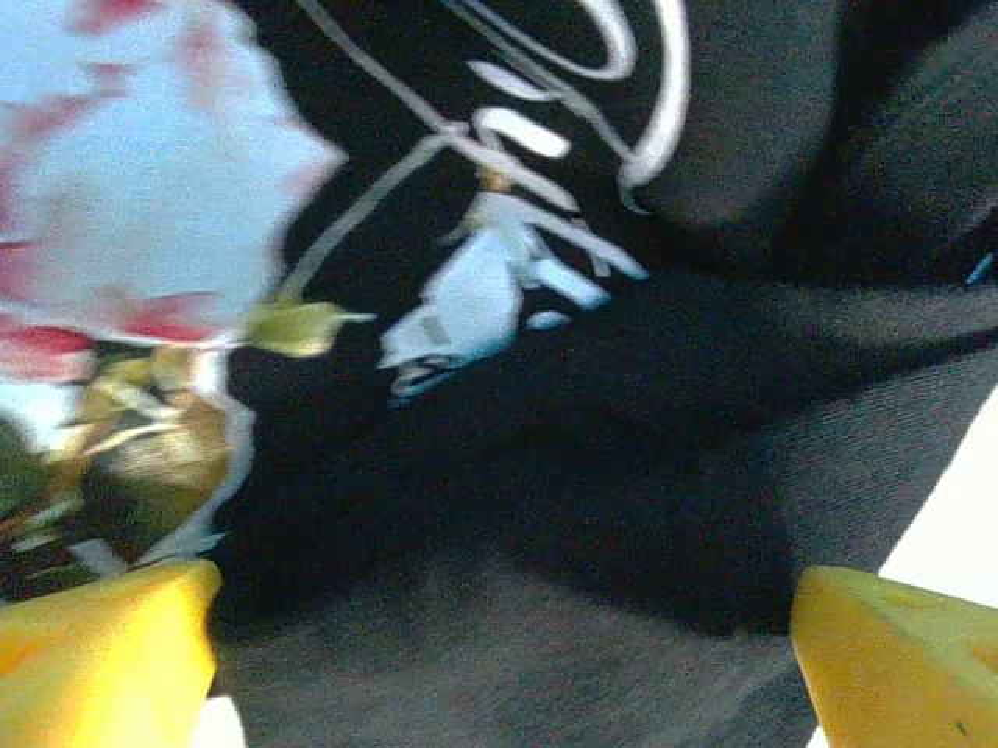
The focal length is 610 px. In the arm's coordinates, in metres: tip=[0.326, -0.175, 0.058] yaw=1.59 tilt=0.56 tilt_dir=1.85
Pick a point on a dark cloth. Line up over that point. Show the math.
Dark cloth: pixel (591, 468)
Spot straight below the gripper: (507, 596)
Gap right in the picture ≈ 0.017 m
Gap up in the picture ≈ 0.017 m
Picture right, in the arm's axes = (cos(yaw), sin(yaw)) = (cos(1.59), sin(1.59)) = (-0.019, 1.000)
Picture up, in the arm's axes = (-sin(yaw), cos(yaw)) = (-1.000, -0.019)
Move = gap right × picture right + gap up × picture up = 0.017 × (-0.019, 1.000) + 0.017 × (-1.000, -0.019) = (-0.017, 0.017) m
Goal = tip + move = (0.326, -0.175) + (-0.017, 0.017) = (0.309, -0.158) m
Length of the move = √((-0.017)² + 0.017²) = 0.024 m
Lined up before the move (within 0.02 m)? 0.024 ≥ 0.02, so no
